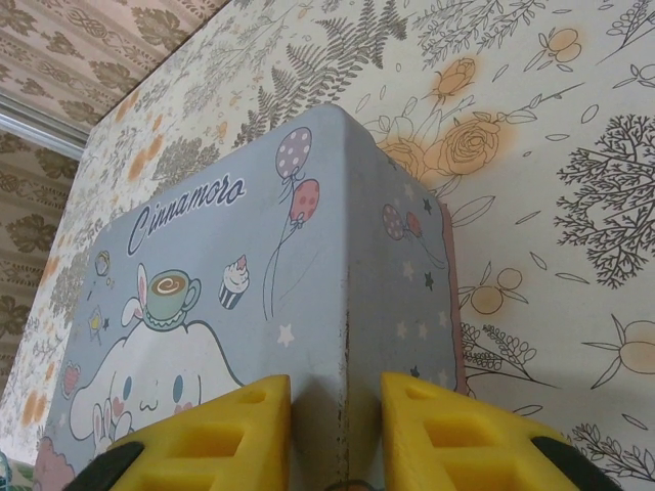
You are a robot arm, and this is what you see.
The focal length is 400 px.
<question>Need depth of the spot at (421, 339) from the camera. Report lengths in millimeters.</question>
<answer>120 mm</answer>
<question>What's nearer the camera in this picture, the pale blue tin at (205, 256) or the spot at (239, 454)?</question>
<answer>the spot at (239, 454)</answer>
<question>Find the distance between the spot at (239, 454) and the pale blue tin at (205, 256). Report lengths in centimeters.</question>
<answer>8.6 cm</answer>
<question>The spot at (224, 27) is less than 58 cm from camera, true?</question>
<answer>yes</answer>
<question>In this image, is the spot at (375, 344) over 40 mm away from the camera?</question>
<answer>yes</answer>
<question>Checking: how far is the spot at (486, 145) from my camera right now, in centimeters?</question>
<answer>16.5 cm</answer>
